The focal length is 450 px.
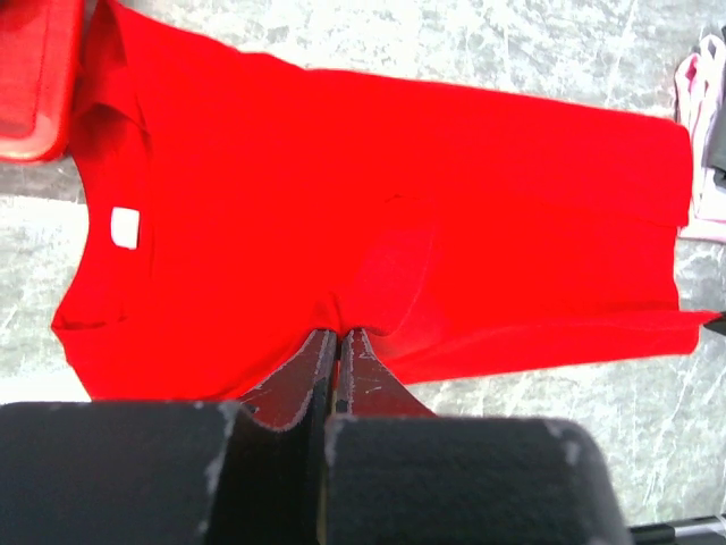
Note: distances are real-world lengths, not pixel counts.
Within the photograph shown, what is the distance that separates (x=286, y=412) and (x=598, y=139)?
0.50 meters

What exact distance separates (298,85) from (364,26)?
92mm

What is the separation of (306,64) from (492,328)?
0.28m

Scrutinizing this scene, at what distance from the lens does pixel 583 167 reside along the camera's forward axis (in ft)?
1.50

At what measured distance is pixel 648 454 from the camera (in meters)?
0.51

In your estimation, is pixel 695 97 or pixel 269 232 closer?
pixel 269 232

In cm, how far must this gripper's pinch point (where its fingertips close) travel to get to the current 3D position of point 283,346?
20.8

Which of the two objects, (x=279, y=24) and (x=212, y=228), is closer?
(x=212, y=228)

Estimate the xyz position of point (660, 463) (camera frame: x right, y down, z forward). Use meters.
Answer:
(0.350, 0.220, 0.513)

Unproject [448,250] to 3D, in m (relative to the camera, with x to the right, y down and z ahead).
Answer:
(0.079, -0.023, 0.404)

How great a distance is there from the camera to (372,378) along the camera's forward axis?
0.304ft

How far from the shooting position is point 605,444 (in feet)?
1.58

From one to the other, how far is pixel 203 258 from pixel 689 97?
0.57 m

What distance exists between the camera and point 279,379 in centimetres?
9.2

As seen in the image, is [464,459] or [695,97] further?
[695,97]

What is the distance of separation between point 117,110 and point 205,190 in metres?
0.08

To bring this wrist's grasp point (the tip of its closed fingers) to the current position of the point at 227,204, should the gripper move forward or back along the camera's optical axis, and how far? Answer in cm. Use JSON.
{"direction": "forward", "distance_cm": 18.5}

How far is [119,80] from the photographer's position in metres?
0.29

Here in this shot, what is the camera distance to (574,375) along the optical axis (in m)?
0.47

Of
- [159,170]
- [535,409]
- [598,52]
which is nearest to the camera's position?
[159,170]

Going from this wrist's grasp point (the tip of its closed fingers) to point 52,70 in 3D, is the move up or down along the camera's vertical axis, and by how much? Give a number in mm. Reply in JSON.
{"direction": "up", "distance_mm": 127}

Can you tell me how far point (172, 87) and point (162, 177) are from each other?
0.06 m

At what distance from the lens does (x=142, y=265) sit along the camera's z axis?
1.027 ft

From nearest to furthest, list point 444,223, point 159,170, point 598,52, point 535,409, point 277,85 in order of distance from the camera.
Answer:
point 159,170 → point 277,85 → point 444,223 → point 535,409 → point 598,52

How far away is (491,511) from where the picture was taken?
0.03 meters

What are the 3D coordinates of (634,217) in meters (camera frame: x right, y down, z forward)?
(0.302, -0.064, 0.486)

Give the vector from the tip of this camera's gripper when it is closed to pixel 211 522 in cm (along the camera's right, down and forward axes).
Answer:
(-0.6, 0.1, -11.5)
